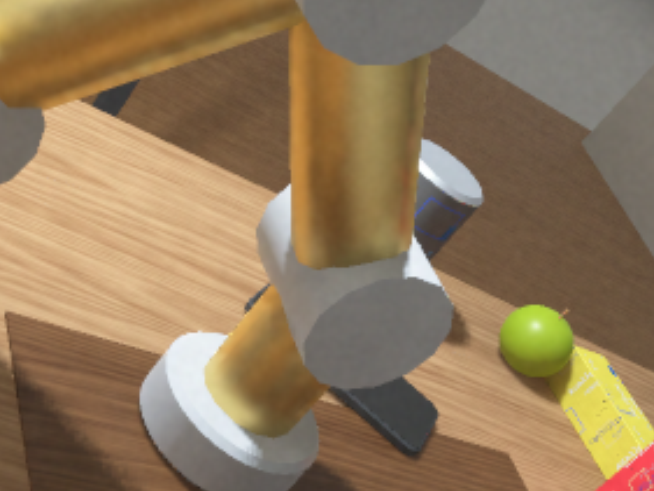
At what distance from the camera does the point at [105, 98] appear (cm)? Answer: About 200.2 centimetres
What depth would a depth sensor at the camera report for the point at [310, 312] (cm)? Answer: About 51.4 centimetres
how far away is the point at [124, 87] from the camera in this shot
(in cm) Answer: About 199.7 centimetres
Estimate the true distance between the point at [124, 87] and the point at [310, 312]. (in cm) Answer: About 155.6 centimetres
